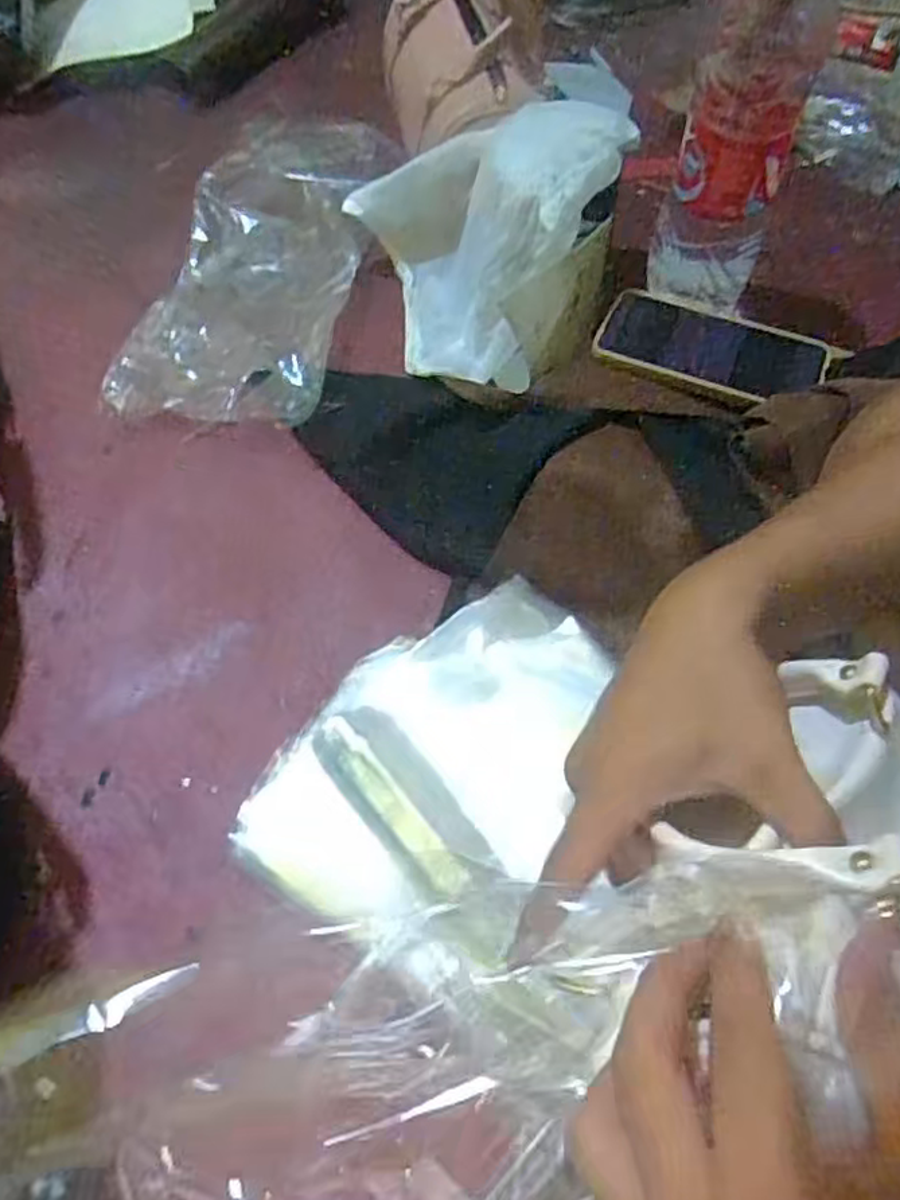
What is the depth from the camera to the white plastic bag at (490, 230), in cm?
64.2
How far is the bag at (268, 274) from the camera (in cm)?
72.7
